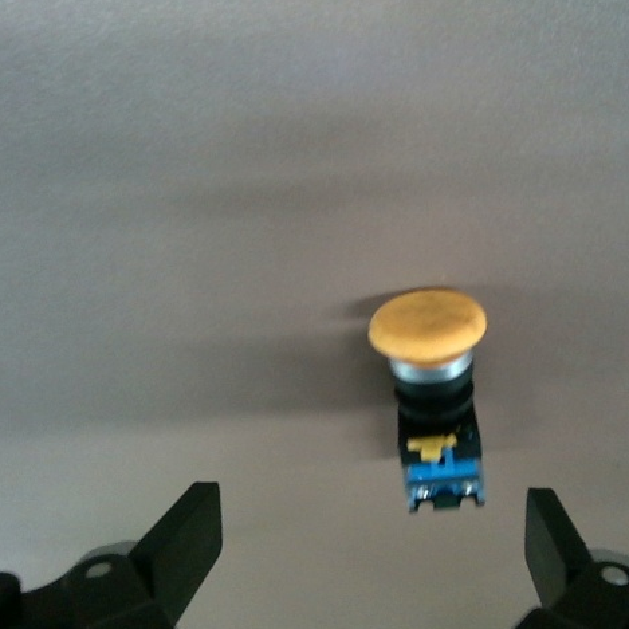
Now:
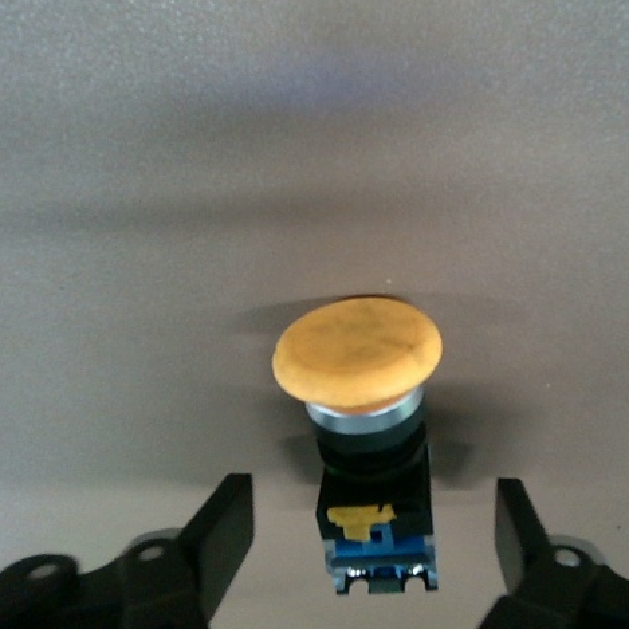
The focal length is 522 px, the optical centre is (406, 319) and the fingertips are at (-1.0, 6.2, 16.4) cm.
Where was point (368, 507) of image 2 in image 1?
[437, 435]
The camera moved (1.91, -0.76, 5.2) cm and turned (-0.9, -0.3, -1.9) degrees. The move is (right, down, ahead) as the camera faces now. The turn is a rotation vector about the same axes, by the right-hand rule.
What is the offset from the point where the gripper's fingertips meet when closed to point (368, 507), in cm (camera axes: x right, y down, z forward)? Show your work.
Same point in image 1: (437, 435)
Lens distortion: small
With the camera's turn undone = (437, 435) rotated by (0.9, 0.3, 1.9) degrees = (436, 427)
Parallax in y = 427 - 507 = -80 px
Pixels from centre = 427 - 319 = 108 px
Depth = (focal length * move down - pixels from centre * move ahead) / parallax = (522 * (-0.76) - 108 * 5.2) / (-80) = (-396.72 - 561.6) / (-80) = -958.32 / (-80) = 12.0 cm
Right of the camera = (x - centre x) * depth / focal length = (368 - 406) * 12.0 / 522 = -0.9 cm
Down from the camera = (y - centre y) * depth / focal length = (507 - 319) * 12.0 / 522 = 4.3 cm
Offset = (right, down, depth) - fingertips = (-0.9, 4.3, 12.0) - (-1.0, 6.2, 16.4) = (0.1, -1.9, -4.4) cm
If I closed now, would that point be between the fingertips? no
